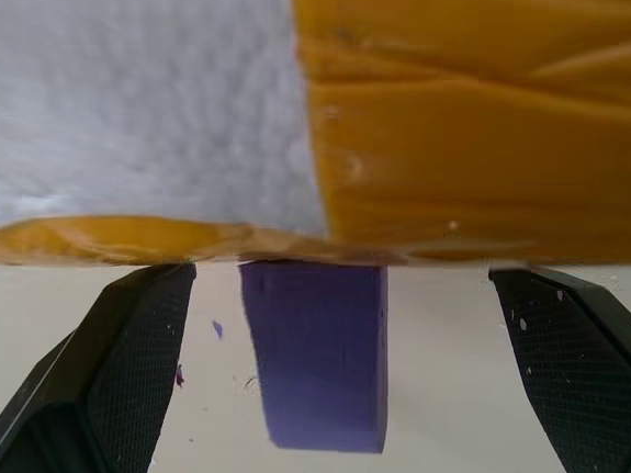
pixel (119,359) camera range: 0.066 m
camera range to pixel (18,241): 0.061 m
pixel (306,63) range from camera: 0.044 m
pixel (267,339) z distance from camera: 0.092 m
